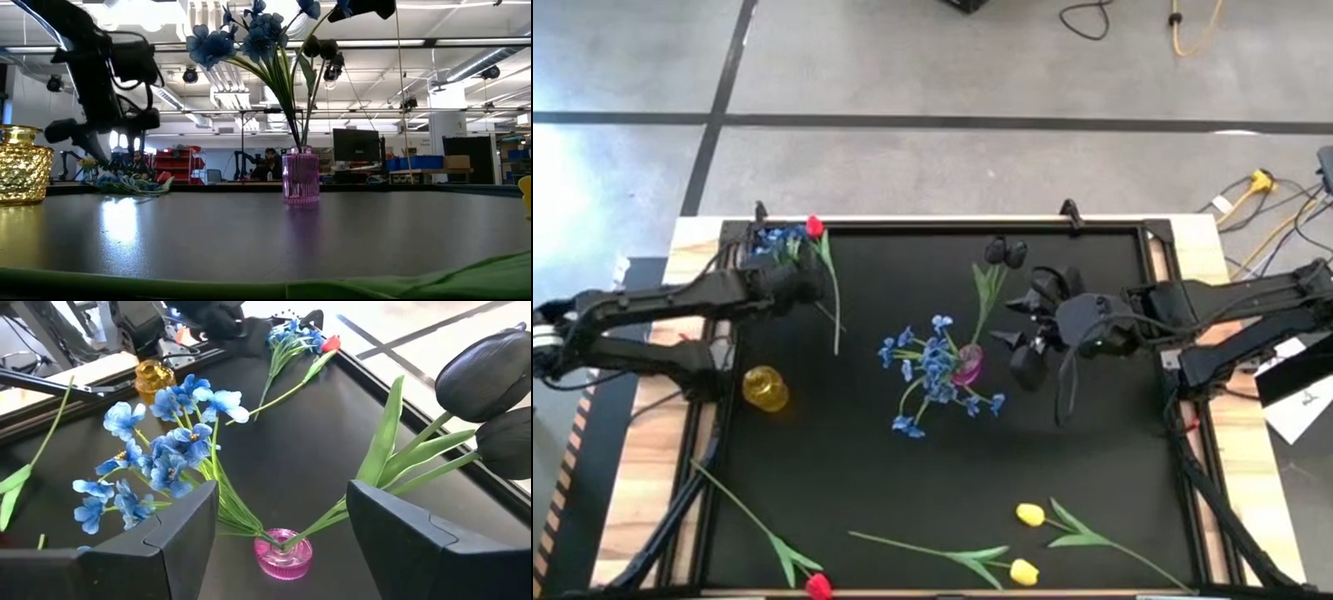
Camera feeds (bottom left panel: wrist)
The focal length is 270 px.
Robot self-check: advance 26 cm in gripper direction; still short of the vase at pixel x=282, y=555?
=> No.
